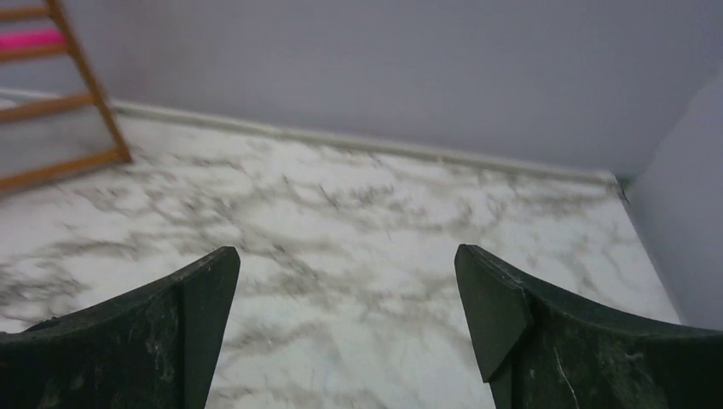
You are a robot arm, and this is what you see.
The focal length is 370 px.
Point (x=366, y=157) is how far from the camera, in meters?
0.536 meters

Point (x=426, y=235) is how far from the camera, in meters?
0.437 meters

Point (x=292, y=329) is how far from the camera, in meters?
0.343 meters

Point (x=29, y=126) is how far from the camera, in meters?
0.533 meters

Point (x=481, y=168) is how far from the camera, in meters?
0.537 meters

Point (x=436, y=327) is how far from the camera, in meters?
0.354 meters

